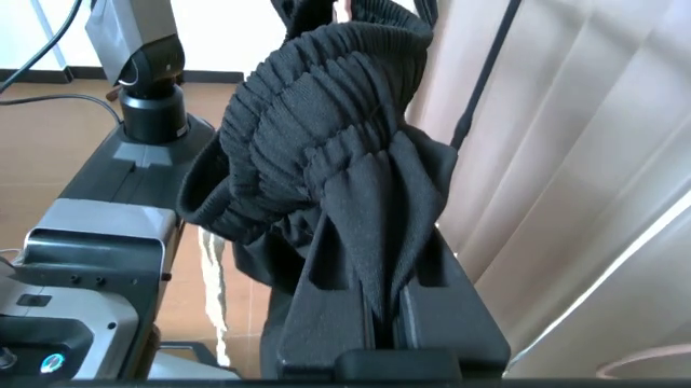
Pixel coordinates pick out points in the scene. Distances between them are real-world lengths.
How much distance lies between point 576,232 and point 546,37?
46.5 cm

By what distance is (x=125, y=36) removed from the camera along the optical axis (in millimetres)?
415

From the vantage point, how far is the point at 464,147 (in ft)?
3.889

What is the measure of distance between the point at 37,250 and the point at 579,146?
37.99 inches

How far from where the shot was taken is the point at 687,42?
1.842ft

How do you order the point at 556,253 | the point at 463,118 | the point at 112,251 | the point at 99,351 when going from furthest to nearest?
the point at 463,118 → the point at 556,253 → the point at 112,251 → the point at 99,351

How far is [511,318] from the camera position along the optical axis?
1054 mm

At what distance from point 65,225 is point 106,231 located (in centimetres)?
4.6

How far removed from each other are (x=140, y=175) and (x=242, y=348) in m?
0.939

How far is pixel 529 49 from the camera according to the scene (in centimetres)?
86.4

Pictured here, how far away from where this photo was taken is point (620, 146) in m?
0.682

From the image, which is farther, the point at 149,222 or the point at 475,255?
the point at 475,255

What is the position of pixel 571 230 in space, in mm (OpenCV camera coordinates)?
(538, 81, 813)

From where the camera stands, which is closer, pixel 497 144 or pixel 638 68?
pixel 638 68

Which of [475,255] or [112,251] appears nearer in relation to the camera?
[112,251]

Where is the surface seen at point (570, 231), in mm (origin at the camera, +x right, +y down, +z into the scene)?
(537, 84, 817)

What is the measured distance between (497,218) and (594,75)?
0.480 meters

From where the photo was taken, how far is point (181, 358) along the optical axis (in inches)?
37.45

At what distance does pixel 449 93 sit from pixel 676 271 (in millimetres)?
825

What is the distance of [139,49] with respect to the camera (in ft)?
1.399

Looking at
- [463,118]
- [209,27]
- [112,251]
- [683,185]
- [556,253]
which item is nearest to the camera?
[112,251]

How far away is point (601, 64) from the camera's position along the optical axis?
696mm

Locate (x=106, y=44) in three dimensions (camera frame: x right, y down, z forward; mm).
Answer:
(-297, -190, 430)
